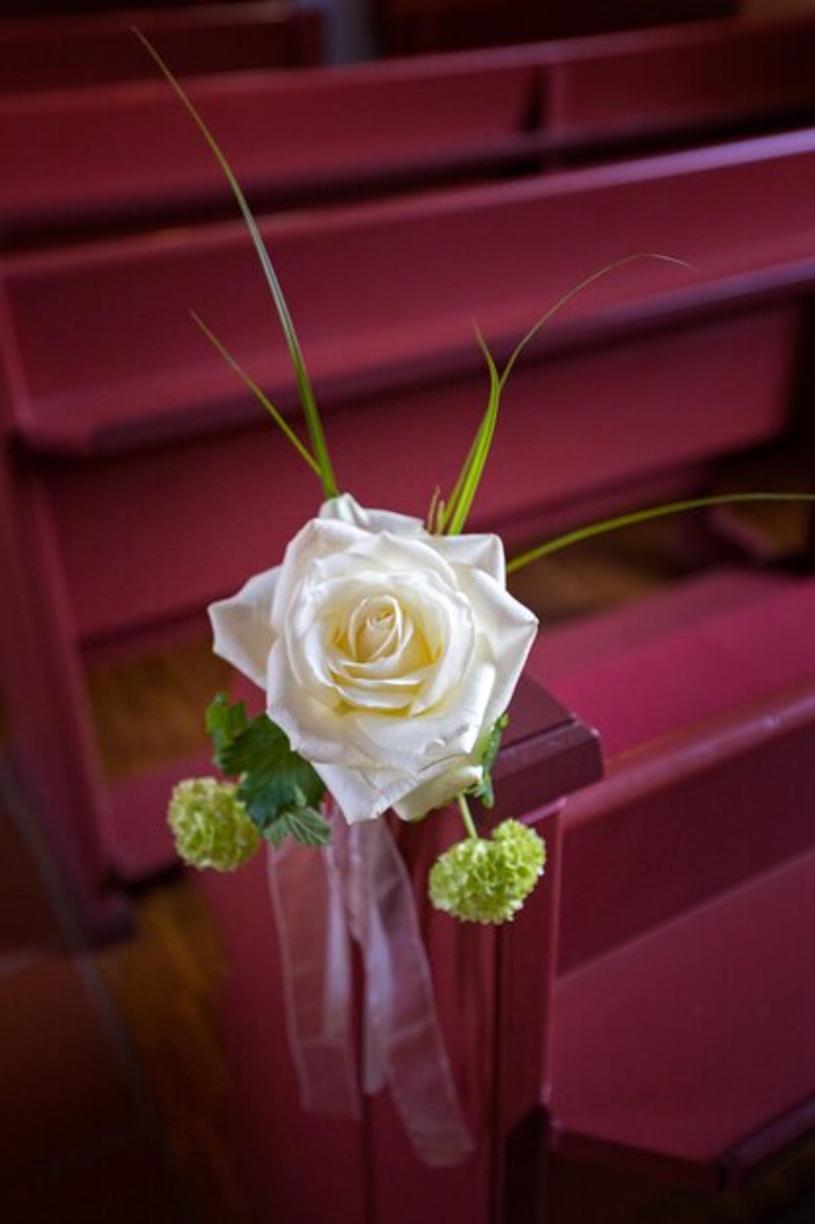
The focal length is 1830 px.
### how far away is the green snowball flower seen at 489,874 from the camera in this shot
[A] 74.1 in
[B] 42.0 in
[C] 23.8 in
C

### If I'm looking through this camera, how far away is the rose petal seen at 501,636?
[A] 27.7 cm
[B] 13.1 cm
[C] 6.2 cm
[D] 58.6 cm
D

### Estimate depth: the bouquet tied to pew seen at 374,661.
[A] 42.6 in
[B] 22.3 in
B

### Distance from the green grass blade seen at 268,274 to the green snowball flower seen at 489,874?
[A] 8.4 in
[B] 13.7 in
A

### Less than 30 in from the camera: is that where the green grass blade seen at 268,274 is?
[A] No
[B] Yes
B

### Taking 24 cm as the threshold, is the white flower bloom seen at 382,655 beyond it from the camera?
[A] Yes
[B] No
A

